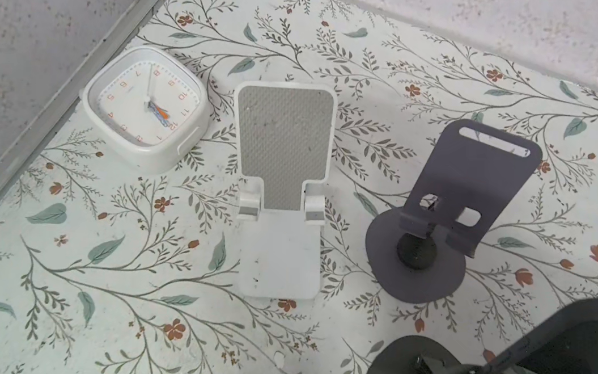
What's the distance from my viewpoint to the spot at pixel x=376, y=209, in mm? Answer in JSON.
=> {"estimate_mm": 340}
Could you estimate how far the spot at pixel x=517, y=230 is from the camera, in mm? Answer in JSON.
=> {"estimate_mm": 333}
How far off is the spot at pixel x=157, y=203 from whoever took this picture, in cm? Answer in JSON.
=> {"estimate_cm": 33.4}
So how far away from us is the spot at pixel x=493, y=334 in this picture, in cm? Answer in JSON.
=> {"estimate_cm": 28.7}
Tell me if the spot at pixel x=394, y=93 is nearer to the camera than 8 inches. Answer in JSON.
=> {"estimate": false}
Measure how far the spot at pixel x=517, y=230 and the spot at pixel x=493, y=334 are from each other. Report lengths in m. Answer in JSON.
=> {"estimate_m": 0.093}
